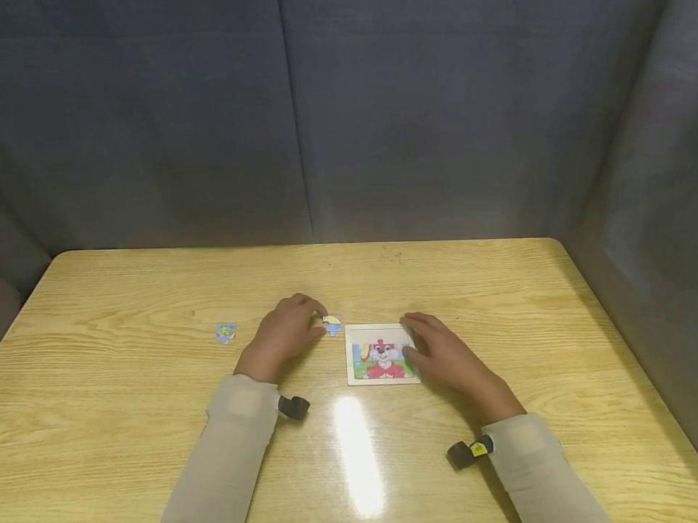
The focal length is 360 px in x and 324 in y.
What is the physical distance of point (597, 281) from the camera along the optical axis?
61.9 cm

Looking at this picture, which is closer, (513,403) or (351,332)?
(513,403)

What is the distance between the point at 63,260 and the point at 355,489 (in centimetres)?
65.8

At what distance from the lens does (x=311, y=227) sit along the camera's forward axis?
27.23 inches

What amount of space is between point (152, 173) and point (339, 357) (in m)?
0.423

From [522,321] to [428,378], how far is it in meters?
0.209

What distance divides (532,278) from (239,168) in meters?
0.555

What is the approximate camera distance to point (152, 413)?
497 millimetres

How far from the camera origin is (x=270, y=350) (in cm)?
47.1

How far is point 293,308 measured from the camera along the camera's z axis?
52.5 centimetres

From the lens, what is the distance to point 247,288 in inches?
25.33

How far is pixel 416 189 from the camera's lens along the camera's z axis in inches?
25.46

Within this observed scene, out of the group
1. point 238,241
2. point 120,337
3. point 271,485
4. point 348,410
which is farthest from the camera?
point 238,241

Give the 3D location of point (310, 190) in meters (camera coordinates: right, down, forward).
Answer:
(-0.067, -0.135, 0.627)

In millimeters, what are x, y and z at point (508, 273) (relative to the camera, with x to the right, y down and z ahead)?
(297, 25, 684)

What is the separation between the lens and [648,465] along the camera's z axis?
0.471 metres

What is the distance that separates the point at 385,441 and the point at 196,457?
0.754 feet

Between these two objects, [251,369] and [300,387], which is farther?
[300,387]

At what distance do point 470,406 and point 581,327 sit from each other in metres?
0.272

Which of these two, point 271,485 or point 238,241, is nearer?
point 271,485

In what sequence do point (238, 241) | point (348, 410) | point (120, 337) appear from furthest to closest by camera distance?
1. point (238, 241)
2. point (120, 337)
3. point (348, 410)

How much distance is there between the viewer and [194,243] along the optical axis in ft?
2.270

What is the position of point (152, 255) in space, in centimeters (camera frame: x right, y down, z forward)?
(-37.4, -1.2, 69.1)
